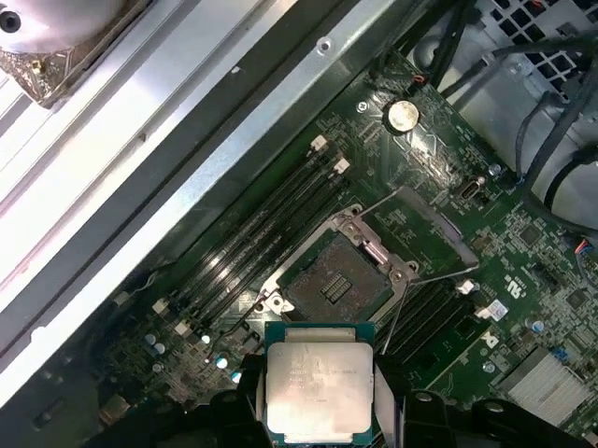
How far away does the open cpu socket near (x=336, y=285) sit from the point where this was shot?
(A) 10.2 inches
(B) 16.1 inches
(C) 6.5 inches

A

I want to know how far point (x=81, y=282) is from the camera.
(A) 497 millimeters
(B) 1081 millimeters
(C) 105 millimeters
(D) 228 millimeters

C

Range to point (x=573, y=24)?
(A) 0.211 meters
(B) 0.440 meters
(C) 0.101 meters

A

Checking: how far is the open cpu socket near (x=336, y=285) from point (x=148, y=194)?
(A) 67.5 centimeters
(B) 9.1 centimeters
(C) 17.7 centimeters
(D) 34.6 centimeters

C

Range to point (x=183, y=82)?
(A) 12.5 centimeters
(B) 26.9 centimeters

B

